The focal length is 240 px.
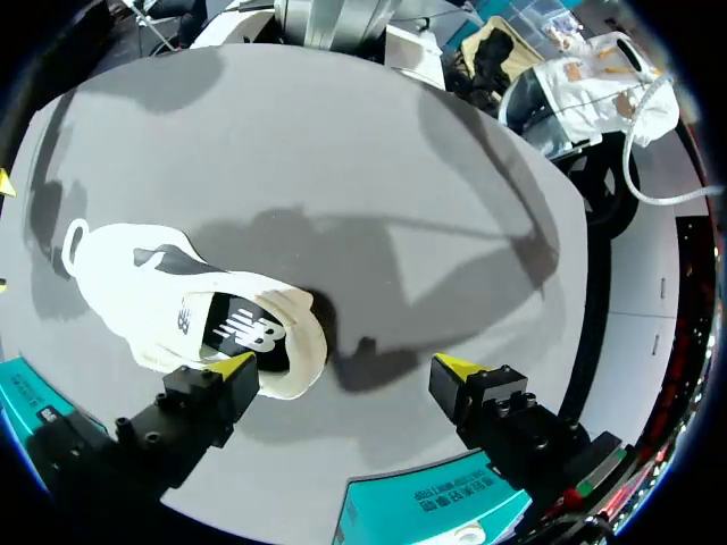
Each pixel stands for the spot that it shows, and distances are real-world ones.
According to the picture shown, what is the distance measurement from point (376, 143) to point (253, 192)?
0.154 m

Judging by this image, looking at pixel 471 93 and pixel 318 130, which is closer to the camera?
pixel 318 130

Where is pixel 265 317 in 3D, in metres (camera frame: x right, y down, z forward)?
(-0.074, 0.038, 0.187)

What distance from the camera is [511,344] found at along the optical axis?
326 millimetres

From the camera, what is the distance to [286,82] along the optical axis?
230 mm

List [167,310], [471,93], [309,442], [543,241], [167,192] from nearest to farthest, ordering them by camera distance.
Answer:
[167,310] < [167,192] < [309,442] < [543,241] < [471,93]

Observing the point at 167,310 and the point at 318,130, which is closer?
the point at 167,310

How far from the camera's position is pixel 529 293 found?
1.114 ft

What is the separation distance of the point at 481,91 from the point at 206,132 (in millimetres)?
1531

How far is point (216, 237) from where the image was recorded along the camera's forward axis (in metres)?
0.215

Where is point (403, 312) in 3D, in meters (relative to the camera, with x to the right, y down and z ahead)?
(0.055, 0.047, 0.270)

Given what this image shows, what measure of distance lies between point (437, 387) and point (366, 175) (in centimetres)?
23.0

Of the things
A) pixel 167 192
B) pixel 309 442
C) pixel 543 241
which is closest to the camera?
pixel 167 192

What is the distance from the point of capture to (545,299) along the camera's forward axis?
1.171 feet

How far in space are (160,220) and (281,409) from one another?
25.0cm

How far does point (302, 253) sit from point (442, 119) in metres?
0.284

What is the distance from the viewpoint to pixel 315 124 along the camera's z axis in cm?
24.2

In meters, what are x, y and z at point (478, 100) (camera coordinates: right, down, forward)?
(0.761, -1.058, 1.057)

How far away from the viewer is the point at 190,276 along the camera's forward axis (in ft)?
0.439

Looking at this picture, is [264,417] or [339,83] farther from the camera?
[339,83]

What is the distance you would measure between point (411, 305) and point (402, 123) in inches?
9.36

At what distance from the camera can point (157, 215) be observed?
194 millimetres

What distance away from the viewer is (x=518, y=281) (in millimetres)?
329
